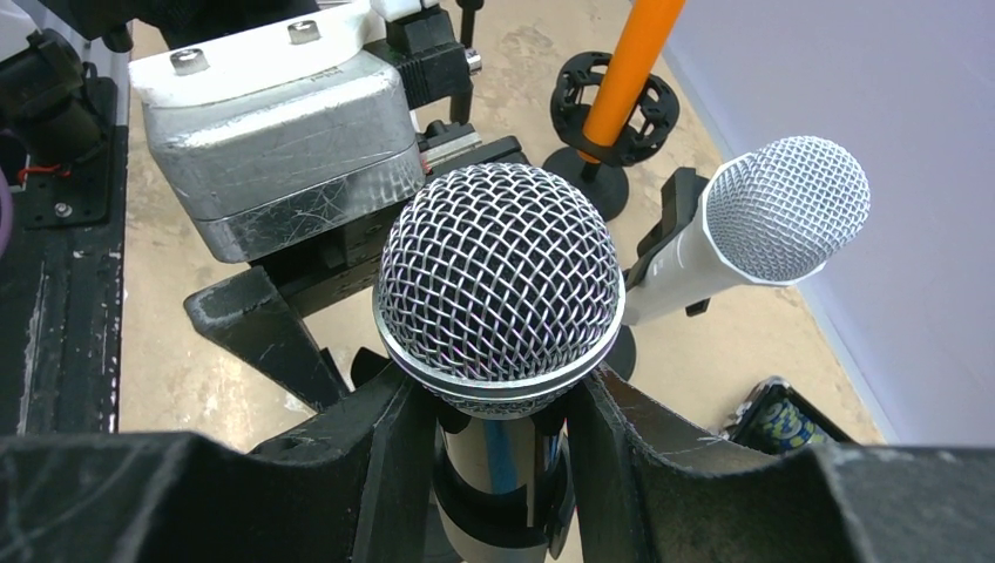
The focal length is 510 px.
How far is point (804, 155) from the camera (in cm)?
15.9
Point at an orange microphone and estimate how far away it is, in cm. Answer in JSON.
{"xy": [609, 146], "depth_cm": 43.8}
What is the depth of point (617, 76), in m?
0.399
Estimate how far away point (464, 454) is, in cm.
12.9
